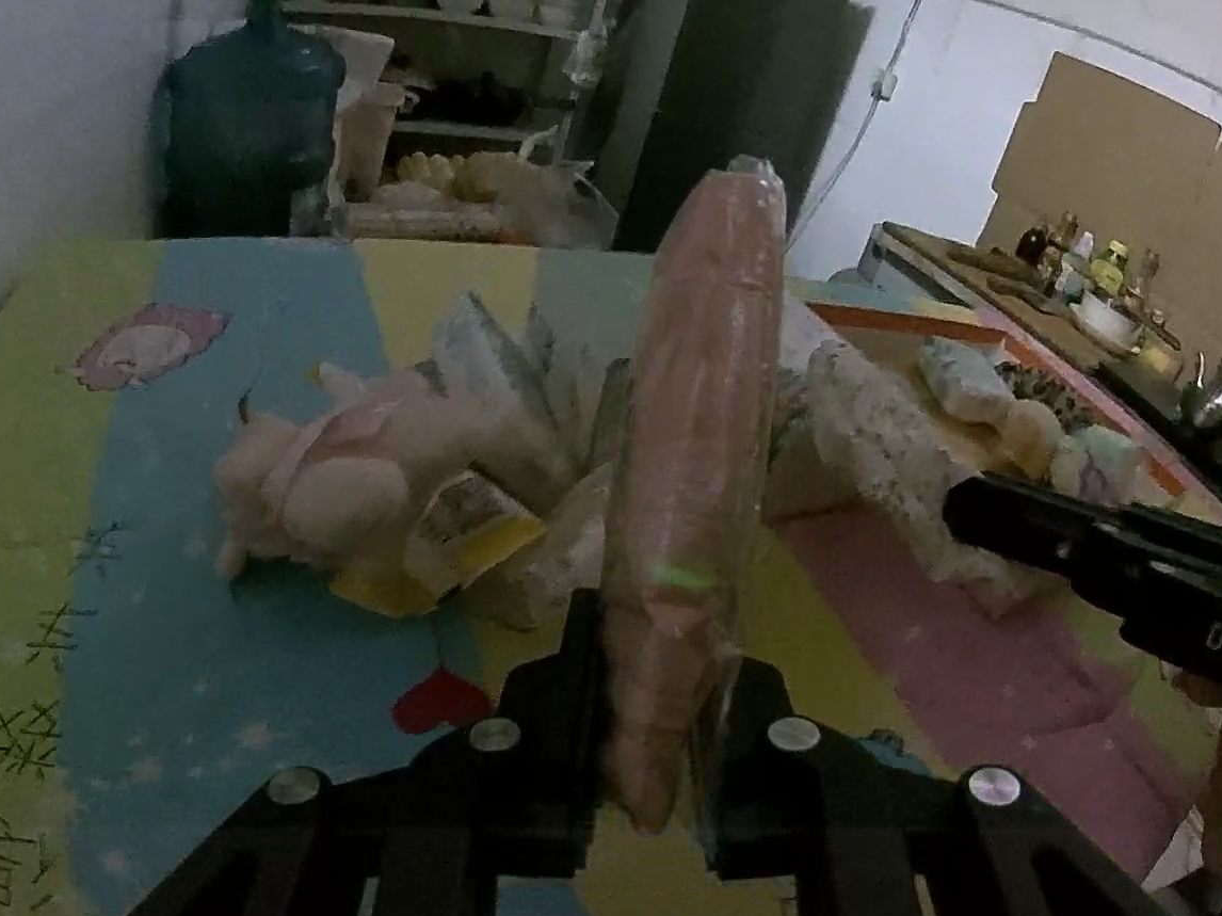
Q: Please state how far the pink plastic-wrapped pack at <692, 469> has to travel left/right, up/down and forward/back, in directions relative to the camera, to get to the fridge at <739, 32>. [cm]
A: 26.9 centimetres to the right, 121.1 centimetres up and 159.1 centimetres forward
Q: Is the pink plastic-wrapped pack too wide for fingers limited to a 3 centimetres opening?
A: no
